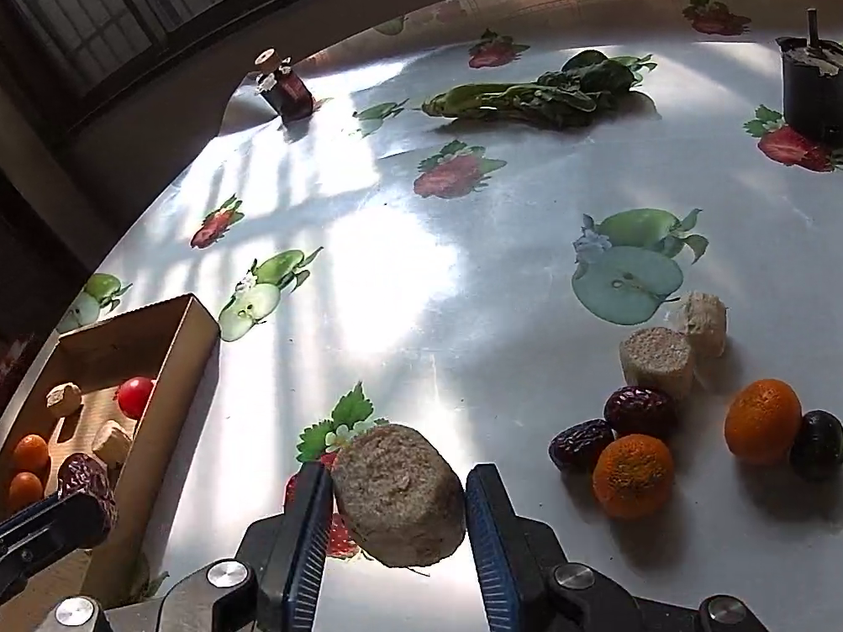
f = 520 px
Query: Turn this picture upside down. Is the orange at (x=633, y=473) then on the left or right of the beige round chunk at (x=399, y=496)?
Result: left
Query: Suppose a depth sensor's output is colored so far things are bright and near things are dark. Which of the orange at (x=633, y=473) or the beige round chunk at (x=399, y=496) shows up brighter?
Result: the orange
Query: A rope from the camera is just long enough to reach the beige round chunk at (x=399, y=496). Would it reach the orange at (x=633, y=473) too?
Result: no
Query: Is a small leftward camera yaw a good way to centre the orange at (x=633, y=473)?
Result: no
